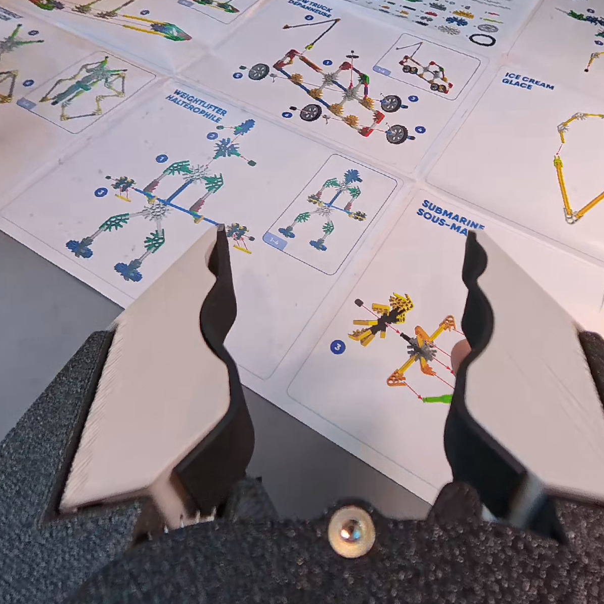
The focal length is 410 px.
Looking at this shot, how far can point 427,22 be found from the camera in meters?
0.297

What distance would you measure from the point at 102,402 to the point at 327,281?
0.136 metres

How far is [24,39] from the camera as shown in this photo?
0.309 meters

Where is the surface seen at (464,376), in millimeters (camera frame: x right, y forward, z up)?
(32, 77, -14)

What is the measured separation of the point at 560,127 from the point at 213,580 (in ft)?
0.988

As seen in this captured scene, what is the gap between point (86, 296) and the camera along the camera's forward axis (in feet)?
0.689

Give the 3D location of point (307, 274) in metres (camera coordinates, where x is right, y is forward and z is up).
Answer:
(0.005, 0.206, 0.015)

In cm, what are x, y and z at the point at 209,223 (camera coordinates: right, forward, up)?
(-4.8, 22.6, 4.4)

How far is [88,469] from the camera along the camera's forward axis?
0.070 meters

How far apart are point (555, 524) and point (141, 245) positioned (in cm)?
21.3

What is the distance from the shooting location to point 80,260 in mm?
220

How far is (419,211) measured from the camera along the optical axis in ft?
0.718

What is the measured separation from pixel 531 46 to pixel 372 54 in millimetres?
124

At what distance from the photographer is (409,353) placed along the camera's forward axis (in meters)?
0.183

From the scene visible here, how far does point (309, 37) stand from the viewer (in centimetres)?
29.8

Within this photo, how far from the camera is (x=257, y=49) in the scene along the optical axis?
0.965 feet
